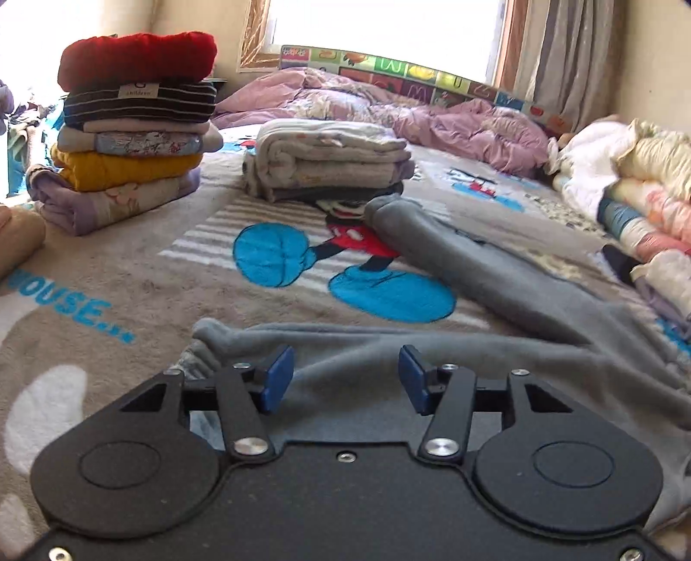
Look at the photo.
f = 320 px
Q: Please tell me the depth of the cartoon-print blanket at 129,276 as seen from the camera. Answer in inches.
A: 8.8 inches
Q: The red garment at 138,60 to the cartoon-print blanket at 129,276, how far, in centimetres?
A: 23.9 centimetres
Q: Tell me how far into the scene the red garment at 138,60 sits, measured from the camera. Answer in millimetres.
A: 232 millimetres
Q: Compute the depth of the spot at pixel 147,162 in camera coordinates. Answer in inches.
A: 12.4 inches
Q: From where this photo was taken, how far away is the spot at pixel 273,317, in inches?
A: 8.6 inches
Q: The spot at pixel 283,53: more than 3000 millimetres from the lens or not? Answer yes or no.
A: no
